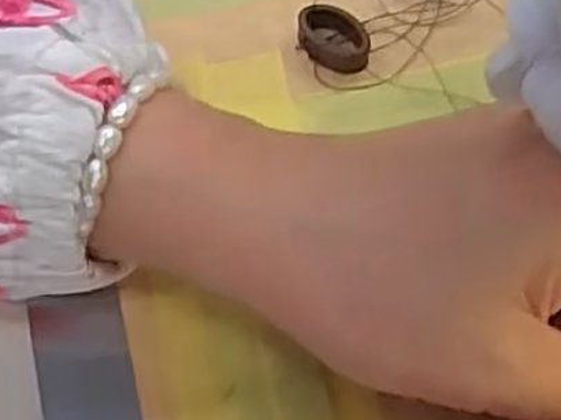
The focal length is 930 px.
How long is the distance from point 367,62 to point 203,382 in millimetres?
96

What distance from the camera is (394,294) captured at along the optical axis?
0.593 feet

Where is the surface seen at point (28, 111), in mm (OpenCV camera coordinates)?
(-50, -19, 184)

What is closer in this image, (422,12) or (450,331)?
(450,331)

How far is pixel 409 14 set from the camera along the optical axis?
261 mm

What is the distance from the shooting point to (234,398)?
22.1 centimetres

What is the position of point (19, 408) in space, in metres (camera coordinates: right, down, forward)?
(-0.062, 0.047, 0.226)

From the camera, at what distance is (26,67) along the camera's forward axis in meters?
0.19

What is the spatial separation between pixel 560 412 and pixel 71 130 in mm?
117

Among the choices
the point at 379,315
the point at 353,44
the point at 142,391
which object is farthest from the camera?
the point at 353,44

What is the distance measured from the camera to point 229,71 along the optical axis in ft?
0.84

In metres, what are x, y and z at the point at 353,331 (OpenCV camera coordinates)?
(0.015, 0.024, 0.185)

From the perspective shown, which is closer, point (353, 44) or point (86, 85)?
point (86, 85)

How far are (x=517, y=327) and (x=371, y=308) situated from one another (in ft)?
0.10

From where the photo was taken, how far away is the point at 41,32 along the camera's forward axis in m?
0.19

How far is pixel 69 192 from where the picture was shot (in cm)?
18.7

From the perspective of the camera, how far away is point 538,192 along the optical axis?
176mm

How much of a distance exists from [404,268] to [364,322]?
1.4 centimetres

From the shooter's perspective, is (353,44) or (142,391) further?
(353,44)

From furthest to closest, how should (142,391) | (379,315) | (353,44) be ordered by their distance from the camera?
1. (353,44)
2. (142,391)
3. (379,315)

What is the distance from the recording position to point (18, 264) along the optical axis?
19.8 cm

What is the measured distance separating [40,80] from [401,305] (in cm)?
8.4
